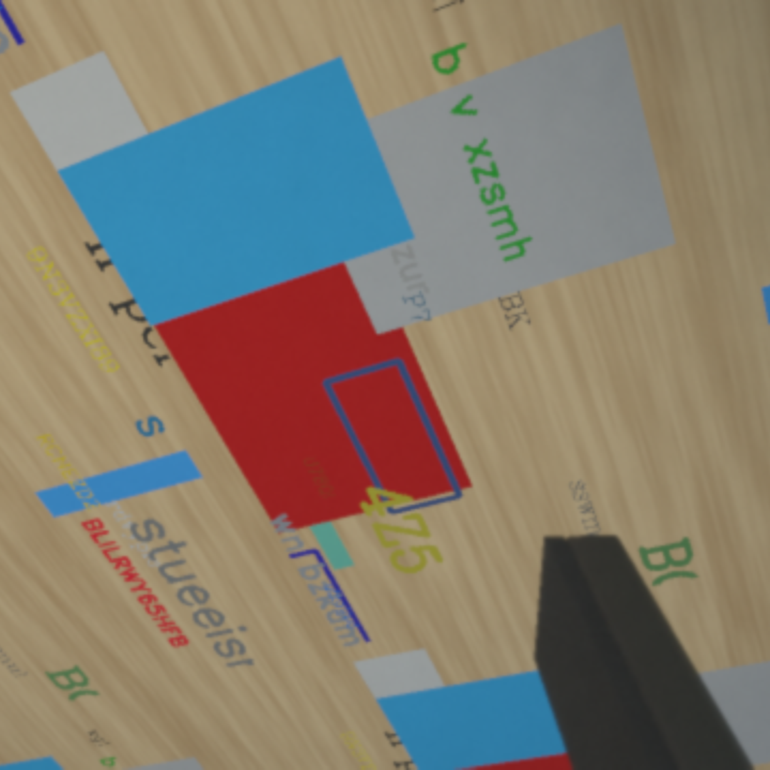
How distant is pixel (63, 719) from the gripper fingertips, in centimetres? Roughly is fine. roughly 34 centimetres
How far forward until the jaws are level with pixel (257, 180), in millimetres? roughly 170 millimetres
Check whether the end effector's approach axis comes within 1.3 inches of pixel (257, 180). yep
